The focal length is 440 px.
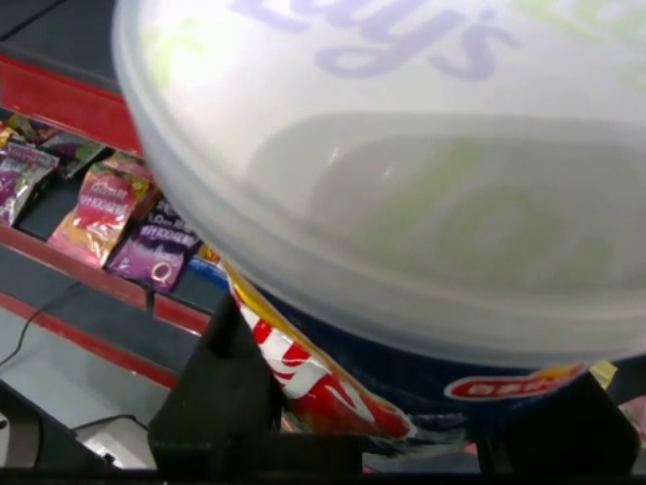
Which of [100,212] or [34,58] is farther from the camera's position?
[100,212]

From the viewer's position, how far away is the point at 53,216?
75.2 cm

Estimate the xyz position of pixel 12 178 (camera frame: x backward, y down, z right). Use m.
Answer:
(-0.759, -0.108, -0.525)

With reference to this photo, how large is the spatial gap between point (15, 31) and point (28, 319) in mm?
943

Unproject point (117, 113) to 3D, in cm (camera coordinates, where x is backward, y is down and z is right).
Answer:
(-30.8, -8.9, -14.1)

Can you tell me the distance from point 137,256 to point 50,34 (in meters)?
0.40

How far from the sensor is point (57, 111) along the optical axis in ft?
1.05

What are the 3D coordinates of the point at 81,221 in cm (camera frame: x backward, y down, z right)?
(-72.3, -3.3, -39.0)

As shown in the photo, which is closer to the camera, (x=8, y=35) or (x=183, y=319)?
(x=8, y=35)

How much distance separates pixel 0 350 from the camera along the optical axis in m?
1.08

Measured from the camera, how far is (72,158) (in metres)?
0.80

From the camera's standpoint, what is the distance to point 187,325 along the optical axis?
2.222 ft

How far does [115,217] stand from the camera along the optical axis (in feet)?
2.35

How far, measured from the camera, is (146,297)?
68.8 centimetres

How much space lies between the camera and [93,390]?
1.04 m

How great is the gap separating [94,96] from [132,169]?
48.4 centimetres

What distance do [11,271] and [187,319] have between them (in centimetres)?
71.4

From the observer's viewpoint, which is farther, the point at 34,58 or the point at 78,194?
the point at 78,194

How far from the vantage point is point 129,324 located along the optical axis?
105.8 cm

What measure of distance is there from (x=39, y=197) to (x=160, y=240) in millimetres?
250

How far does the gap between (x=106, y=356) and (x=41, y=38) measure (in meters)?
0.89
